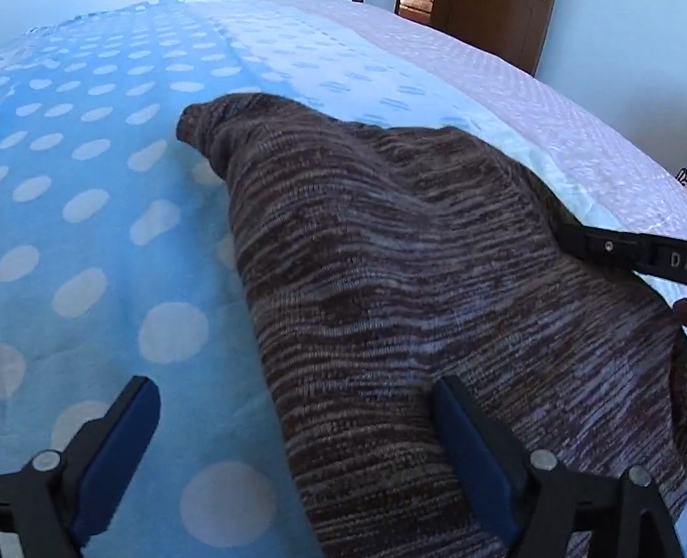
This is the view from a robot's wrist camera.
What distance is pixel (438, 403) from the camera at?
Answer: 10.3cm
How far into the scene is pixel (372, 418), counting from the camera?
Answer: 9.9cm
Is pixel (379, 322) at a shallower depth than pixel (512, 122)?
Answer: yes
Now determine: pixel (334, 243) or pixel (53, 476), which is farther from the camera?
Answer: pixel (334, 243)
